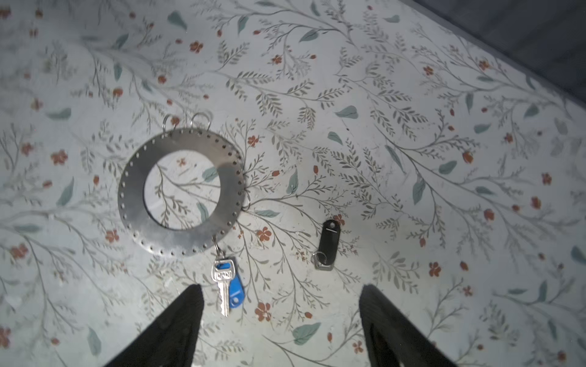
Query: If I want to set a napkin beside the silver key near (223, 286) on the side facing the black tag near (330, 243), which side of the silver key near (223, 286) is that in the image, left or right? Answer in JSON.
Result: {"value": "right"}
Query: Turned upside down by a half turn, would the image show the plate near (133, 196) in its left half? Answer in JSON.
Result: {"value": "no"}
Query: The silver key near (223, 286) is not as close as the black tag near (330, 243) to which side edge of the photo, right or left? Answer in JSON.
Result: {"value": "right"}
